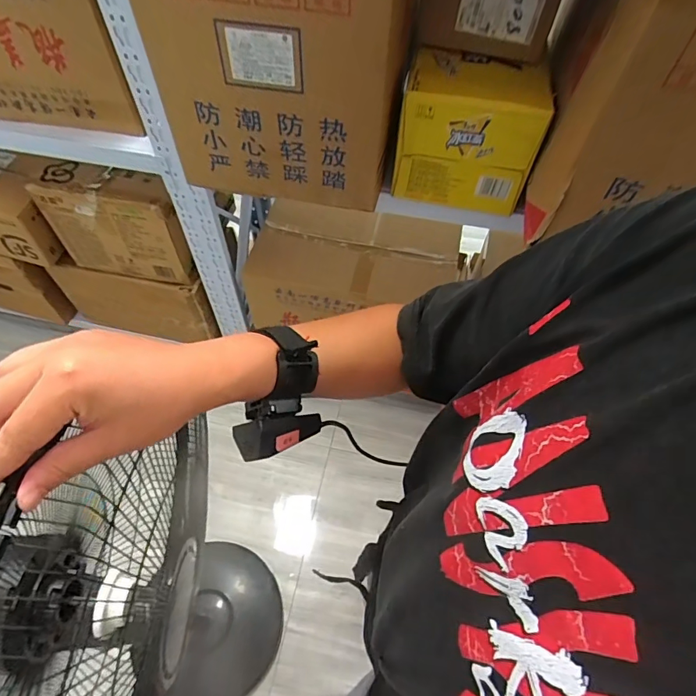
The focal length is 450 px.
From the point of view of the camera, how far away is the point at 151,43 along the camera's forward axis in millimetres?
680

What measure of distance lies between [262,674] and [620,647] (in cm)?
128.5

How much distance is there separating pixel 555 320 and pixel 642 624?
159 millimetres

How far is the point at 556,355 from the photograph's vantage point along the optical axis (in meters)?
0.27

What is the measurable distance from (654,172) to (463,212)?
0.32 metres

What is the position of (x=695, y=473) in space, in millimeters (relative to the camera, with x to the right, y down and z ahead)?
(150, 54, 194)

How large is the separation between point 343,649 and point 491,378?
1.21 metres

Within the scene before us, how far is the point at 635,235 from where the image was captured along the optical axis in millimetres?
249

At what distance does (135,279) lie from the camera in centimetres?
132.8

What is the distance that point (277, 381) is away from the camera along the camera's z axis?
1.087ft

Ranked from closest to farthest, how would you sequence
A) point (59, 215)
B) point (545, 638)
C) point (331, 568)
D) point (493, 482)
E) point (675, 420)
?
point (675, 420)
point (545, 638)
point (493, 482)
point (59, 215)
point (331, 568)

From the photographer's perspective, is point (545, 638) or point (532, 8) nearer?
point (545, 638)

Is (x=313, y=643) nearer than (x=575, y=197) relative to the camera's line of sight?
No

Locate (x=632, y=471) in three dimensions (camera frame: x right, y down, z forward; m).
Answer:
(0.137, 0.059, 0.216)

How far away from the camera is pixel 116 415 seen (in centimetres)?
25.5

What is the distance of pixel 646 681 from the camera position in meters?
0.19

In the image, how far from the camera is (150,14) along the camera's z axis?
2.108 feet

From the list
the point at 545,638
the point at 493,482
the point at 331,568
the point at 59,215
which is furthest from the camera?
the point at 331,568

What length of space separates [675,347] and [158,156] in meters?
1.00

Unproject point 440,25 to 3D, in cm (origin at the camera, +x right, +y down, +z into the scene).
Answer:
(17.5, -61.1, 85.2)

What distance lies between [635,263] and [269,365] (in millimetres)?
232

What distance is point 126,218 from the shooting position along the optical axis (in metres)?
1.14

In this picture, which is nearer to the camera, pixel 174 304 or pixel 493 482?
pixel 493 482
